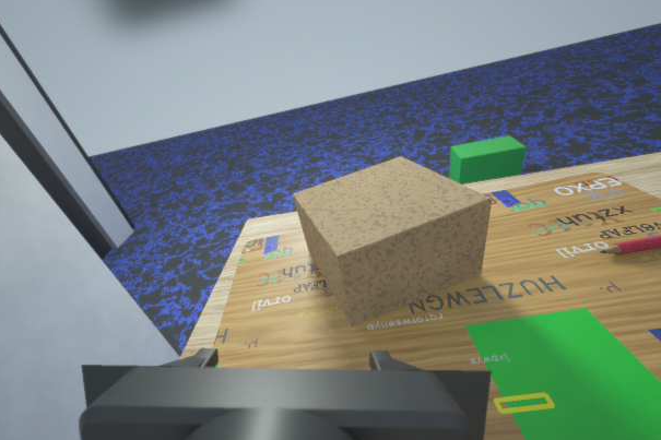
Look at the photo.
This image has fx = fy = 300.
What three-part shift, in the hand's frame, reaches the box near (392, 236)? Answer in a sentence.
I'd say 6.7 centimeters to the right, 5.4 centimeters up and 7.7 centimeters forward.
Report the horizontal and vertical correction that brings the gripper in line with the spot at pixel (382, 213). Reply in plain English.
6.6 centimeters to the right and 7.0 centimeters up in the gripper's frame.
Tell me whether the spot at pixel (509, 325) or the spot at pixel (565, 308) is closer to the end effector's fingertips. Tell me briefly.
The spot at pixel (509, 325) is the closer one.
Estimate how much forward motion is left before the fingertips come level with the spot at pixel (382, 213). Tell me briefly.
10.7 centimeters along the approach axis.
